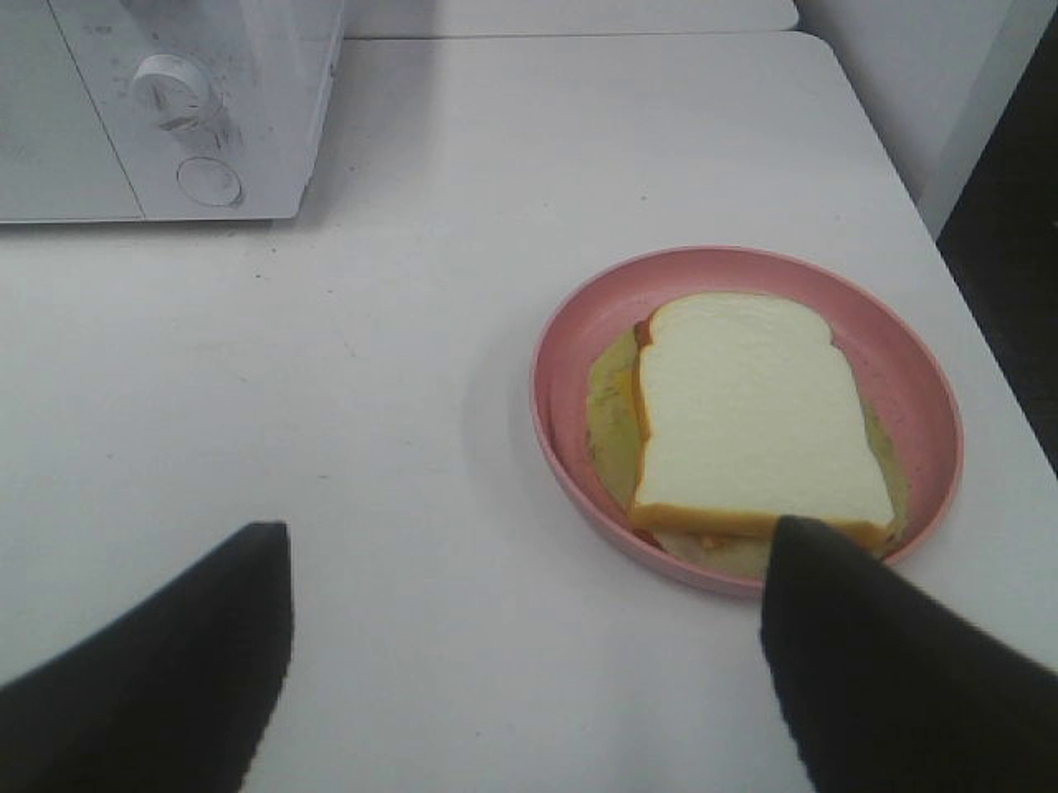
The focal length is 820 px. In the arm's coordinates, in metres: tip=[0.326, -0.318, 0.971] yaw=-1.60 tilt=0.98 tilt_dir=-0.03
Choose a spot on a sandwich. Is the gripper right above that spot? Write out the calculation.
Sandwich: at (751, 415)
Going straight down, the gripper lands: below the image
Gap right in the image: about 0.107 m
Gap up in the image: about 0.152 m
Image right, in the arm's axes = (cos(yaw), sin(yaw)) = (cos(-1.60), sin(-1.60)) = (-0.029, -1.000)
Image up, in the arm's axes = (-sin(yaw), cos(yaw)) = (1.000, -0.029)
Move = gap right * image right + gap up * image up = 0.107 * (-0.029, -1.000) + 0.152 * (1.000, -0.029) = (0.149, -0.111) m
New position = tip + move = (0.326, -0.318) + (0.149, -0.111) = (0.475, -0.429) m
Length of the move = sqrt(0.149^2 + (-0.111)^2) = 0.186 m
Lined up (within 0.02 m)? 0.186 >= 0.02, so no
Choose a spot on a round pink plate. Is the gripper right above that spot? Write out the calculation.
Round pink plate: at (744, 256)
Going straight down, the gripper lands: below the image
Gap right in the image: about 0.132 m
Gap up in the image: about 0.277 m
Image right, in the arm's axes = (cos(yaw), sin(yaw)) = (cos(-1.60), sin(-1.60)) = (-0.029, -1.000)
Image up, in the arm's axes = (-sin(yaw), cos(yaw)) = (1.000, -0.029)
Move = gap right * image right + gap up * image up = 0.132 * (-0.029, -1.000) + 0.277 * (1.000, -0.029) = (0.273, -0.140) m
New position = tip + move = (0.326, -0.318) + (0.273, -0.140) = (0.599, -0.458) m
Length of the move = sqrt(0.273^2 + (-0.140)^2) = 0.307 m
Lined up (within 0.02 m)? 0.307 >= 0.02, so no
